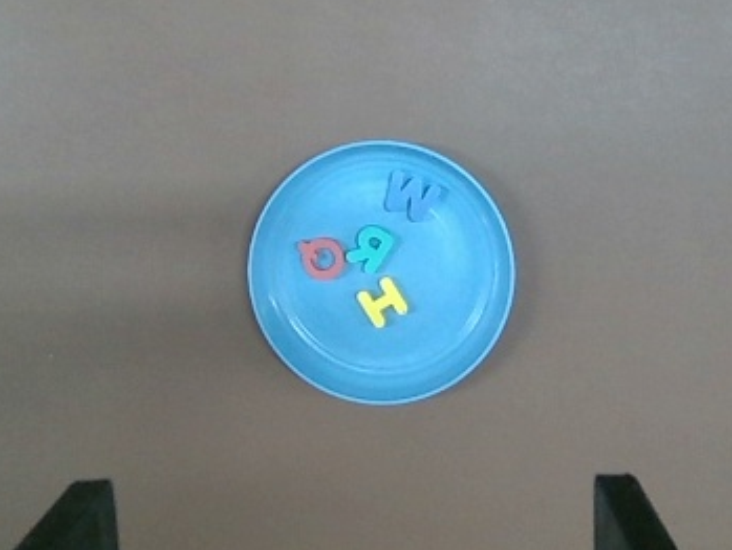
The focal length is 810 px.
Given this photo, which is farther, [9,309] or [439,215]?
[9,309]

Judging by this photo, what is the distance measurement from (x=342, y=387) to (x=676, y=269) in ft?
0.878

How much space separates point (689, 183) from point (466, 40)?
0.198 meters

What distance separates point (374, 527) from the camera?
0.668 metres

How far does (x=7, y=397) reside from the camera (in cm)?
67.8

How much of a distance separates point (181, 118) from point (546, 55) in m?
0.281

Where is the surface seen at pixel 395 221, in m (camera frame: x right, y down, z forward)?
(0.023, -0.041, 0.614)

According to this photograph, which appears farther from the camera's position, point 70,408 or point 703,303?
point 70,408

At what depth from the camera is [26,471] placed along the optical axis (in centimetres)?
68.8

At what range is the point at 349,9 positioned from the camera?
59.5 centimetres

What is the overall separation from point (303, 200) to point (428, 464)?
23.0cm

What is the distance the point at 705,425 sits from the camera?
24.61 inches

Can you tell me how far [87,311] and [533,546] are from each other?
0.398 m

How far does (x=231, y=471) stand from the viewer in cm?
67.1

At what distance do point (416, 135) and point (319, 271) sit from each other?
12.7 cm

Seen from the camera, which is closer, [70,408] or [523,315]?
[523,315]

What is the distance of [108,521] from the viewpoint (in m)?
0.153

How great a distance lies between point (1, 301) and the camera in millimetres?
664

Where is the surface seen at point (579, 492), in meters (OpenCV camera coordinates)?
(0.168, 0.169, 0.645)

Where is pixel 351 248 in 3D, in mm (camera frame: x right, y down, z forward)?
(-10, -21, 621)

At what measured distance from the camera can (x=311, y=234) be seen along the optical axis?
62.2 centimetres
